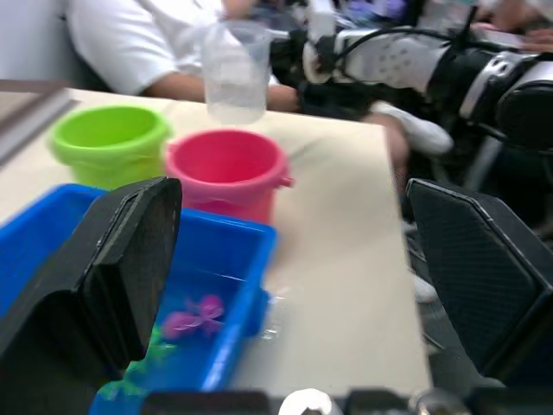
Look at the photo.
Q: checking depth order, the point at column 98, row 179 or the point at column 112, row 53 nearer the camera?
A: the point at column 98, row 179
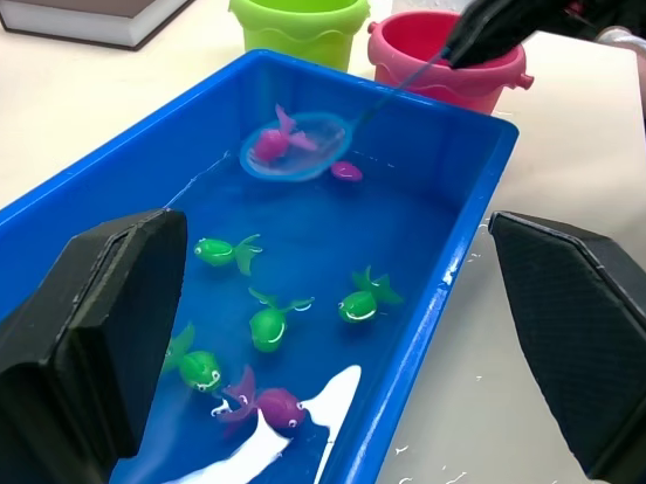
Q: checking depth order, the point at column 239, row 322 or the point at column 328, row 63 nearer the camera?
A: the point at column 239, row 322
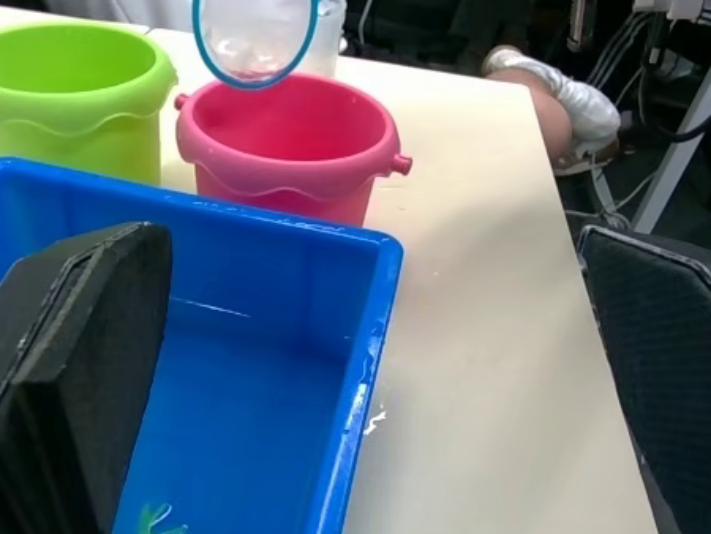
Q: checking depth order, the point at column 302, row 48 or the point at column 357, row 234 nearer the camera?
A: the point at column 357, row 234
